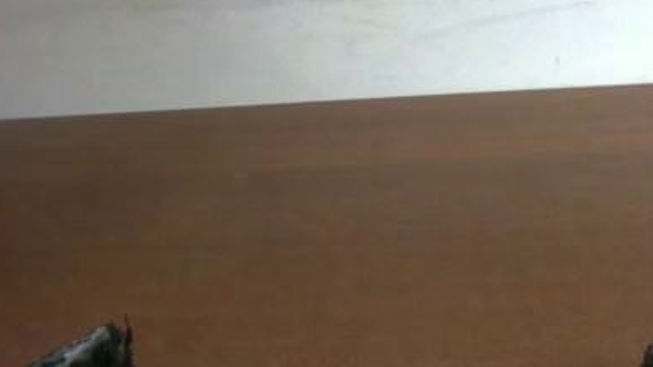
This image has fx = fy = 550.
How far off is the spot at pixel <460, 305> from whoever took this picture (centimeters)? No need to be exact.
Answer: 34 centimeters
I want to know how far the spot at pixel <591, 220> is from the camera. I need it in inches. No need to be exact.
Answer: 15 inches
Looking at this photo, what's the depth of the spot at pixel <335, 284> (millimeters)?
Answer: 378 millimeters
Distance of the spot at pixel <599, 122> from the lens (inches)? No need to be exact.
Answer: 20 inches
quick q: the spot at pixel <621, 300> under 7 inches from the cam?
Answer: no
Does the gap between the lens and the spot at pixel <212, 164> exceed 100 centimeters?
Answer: no
